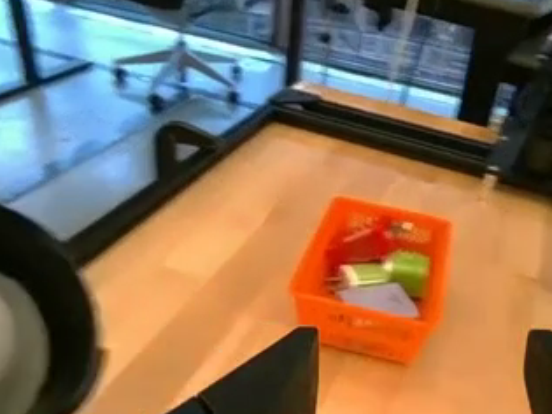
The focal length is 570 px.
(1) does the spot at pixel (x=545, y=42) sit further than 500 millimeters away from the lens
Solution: yep
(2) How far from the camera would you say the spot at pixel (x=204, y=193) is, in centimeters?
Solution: about 64.0 centimeters
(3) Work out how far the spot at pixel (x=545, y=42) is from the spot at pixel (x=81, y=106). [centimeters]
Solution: about 233.3 centimeters
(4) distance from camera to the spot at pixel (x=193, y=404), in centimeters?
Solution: about 7.3 centimeters
